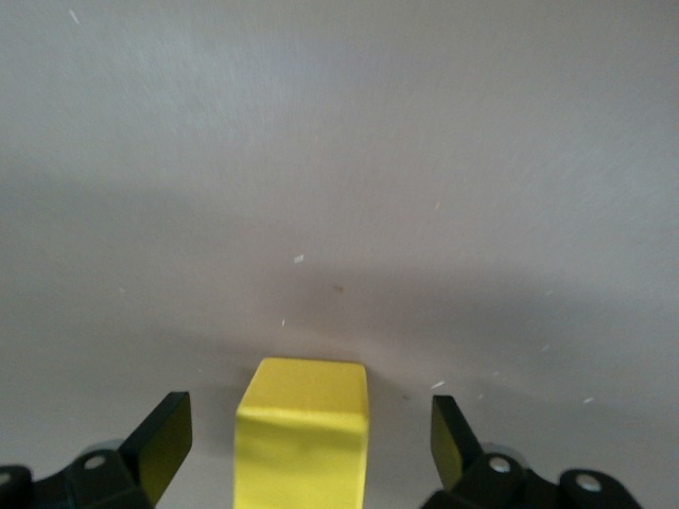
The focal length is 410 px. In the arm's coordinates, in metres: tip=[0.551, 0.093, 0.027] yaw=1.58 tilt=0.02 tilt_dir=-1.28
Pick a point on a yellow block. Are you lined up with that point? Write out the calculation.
Yellow block: at (302, 419)
Where the gripper would land: (315, 405)
Offset right in the picture ≈ -0.003 m
Offset up in the picture ≈ 0.004 m
Picture right, in the arm's axes = (cos(yaw), sin(yaw)) = (cos(1.58), sin(1.58)) = (-0.009, 1.000)
Picture up, in the arm's axes = (-sin(yaw), cos(yaw)) = (-1.000, -0.009)
Move = offset right × picture right + offset up × picture up = -0.003 × (-0.009, 1.000) + 0.004 × (-1.000, -0.009) = (-0.004, -0.003) m
New position = tip + move = (0.551, 0.093) + (-0.004, -0.003) = (0.547, 0.090) m
Length of the move = √((-0.004)² + (-0.003)²) = 0.005 m
Lined up (within 0.02 m)? 0.005 < 0.02, so yes
